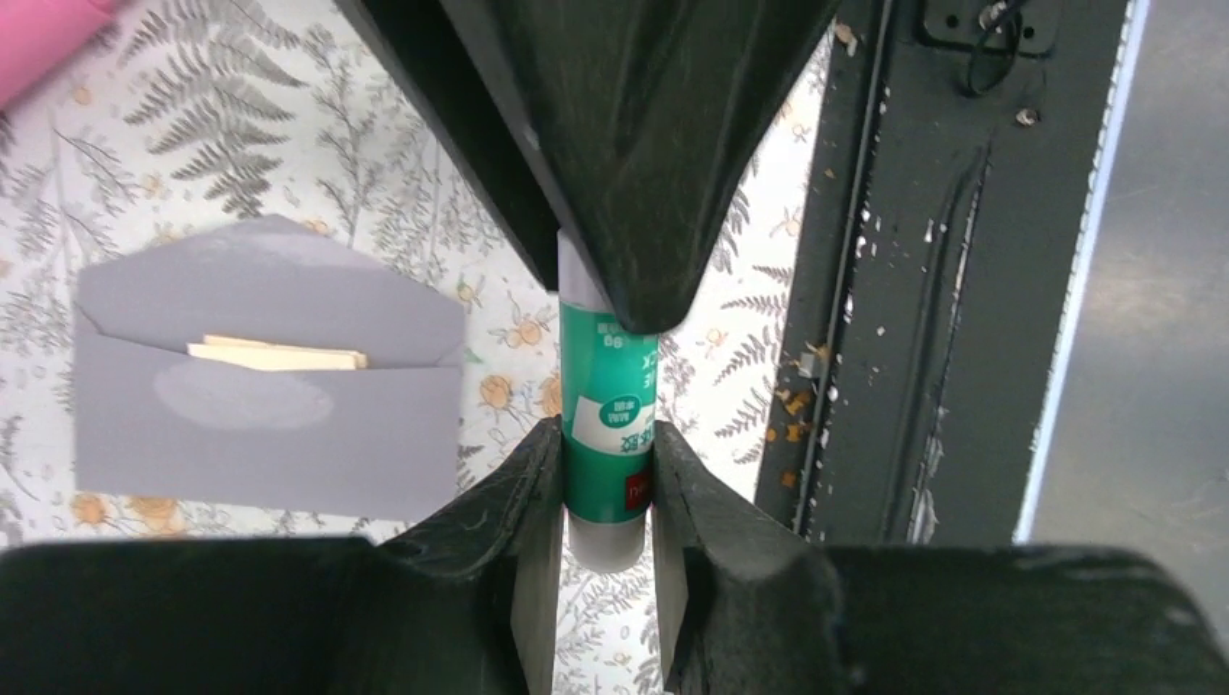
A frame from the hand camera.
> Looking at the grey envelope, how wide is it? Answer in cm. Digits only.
22.0
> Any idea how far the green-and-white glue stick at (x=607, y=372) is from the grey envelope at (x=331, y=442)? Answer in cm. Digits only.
29.5
